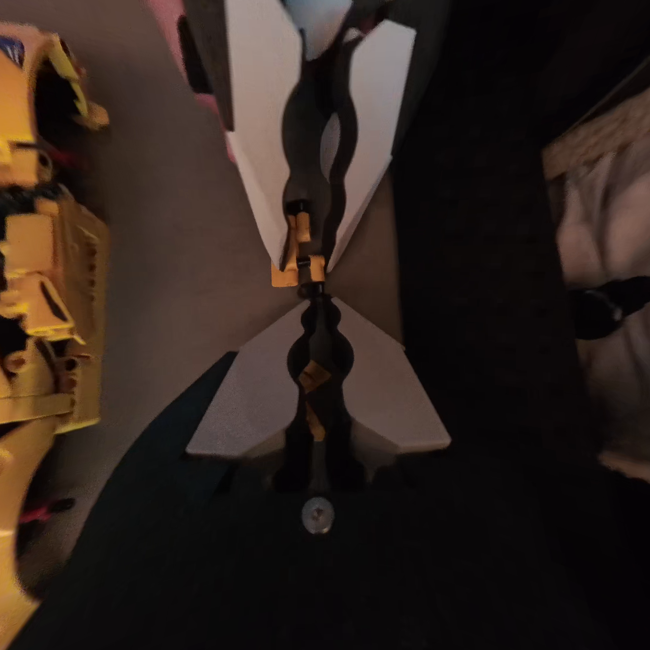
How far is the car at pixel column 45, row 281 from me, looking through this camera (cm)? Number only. 9.8
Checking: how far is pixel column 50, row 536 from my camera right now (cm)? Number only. 11.9
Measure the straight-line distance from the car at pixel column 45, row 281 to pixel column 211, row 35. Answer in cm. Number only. 10.2
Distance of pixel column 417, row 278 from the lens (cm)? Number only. 15.5
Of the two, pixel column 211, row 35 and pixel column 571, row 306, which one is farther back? pixel column 571, row 306
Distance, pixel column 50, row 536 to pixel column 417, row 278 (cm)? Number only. 21.3
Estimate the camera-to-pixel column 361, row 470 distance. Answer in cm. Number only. 14.3
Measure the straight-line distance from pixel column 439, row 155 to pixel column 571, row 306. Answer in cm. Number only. 12.2
